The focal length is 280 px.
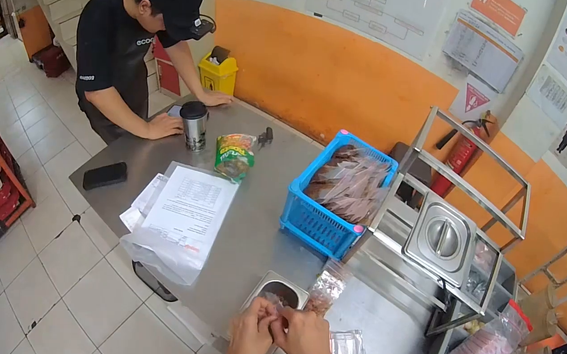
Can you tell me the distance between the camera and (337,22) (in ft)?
5.057

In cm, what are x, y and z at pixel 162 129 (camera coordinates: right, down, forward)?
(-41.8, -17.4, 89.1)

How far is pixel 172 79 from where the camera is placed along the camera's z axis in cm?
215.5

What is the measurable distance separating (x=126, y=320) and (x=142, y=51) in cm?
126.3

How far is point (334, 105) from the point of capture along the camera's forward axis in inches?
73.19

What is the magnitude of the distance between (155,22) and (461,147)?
1.653 meters

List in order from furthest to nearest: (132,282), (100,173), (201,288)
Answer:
(132,282)
(100,173)
(201,288)

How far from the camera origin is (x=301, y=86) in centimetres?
193.8

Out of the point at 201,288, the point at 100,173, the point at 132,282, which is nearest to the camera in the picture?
the point at 201,288

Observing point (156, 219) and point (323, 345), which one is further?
point (156, 219)

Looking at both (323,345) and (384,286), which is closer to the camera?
(323,345)

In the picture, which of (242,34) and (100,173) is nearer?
(100,173)

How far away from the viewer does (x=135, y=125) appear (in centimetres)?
81.3

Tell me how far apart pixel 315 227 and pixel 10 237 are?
1.982m

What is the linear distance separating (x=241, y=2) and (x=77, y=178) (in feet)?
5.784

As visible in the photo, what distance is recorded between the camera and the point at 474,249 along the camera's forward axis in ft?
2.418

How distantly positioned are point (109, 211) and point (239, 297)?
0.462 meters

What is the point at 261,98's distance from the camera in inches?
89.88

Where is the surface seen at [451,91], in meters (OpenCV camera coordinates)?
(1.002, -0.529, 1.363)

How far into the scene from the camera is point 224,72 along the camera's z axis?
2.107m

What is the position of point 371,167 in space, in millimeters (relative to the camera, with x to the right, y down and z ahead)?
(238, -30, 725)

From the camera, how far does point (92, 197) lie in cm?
72.5

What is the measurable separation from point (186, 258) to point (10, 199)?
163.6cm
